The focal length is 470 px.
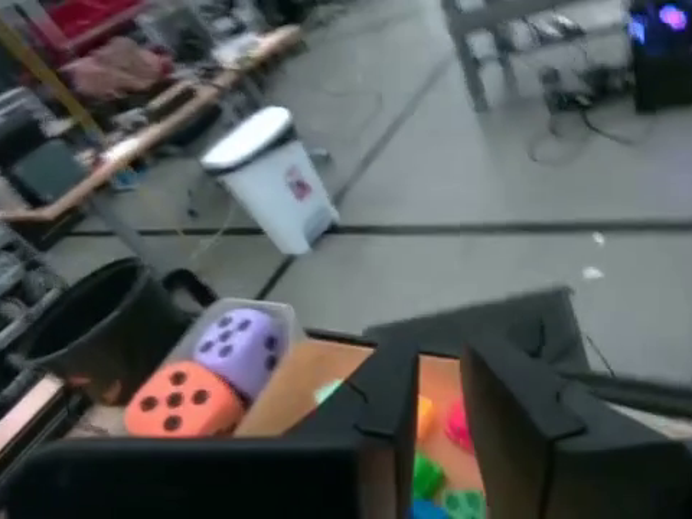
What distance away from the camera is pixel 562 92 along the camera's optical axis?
2.33 metres

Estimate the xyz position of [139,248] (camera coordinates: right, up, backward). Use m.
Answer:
(-1.101, 0.057, -2.609)

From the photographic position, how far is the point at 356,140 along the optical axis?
3132mm

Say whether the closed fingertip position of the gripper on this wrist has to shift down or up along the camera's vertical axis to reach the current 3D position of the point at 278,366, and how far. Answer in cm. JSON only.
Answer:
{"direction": "down", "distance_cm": 8.7}

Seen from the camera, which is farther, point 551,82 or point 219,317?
point 551,82

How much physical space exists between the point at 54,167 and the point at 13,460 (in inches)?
68.10

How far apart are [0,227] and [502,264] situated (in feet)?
6.39

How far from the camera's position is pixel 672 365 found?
1.14 metres

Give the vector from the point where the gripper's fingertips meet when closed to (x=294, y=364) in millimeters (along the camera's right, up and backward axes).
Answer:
(-72, -86, -364)

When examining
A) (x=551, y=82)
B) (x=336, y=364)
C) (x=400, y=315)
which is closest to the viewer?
(x=336, y=364)

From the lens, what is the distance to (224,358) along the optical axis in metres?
0.48

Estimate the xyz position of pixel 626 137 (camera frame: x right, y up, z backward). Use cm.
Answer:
(121.6, 53.0, -189.5)

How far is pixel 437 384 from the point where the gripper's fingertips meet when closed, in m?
0.32

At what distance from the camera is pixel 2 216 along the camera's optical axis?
2.08 metres

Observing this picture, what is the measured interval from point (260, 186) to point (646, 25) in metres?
1.76

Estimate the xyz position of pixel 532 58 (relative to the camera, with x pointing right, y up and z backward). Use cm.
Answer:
(117.2, 126.3, -280.3)

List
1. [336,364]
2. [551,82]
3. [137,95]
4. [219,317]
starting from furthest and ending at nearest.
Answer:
[137,95] → [551,82] → [219,317] → [336,364]

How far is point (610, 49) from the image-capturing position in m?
2.40

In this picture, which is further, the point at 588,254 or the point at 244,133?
the point at 244,133

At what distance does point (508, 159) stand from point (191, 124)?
1.94 m

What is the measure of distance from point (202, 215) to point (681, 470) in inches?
134.81

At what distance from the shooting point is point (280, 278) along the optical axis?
2.30 meters

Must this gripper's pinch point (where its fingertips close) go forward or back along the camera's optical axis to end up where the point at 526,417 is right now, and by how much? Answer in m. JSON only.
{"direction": "back", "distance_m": 0.044}

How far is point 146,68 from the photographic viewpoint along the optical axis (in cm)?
310.5

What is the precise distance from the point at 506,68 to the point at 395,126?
30.99 inches

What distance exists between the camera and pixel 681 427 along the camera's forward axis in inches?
10.13

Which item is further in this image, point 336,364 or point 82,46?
point 82,46
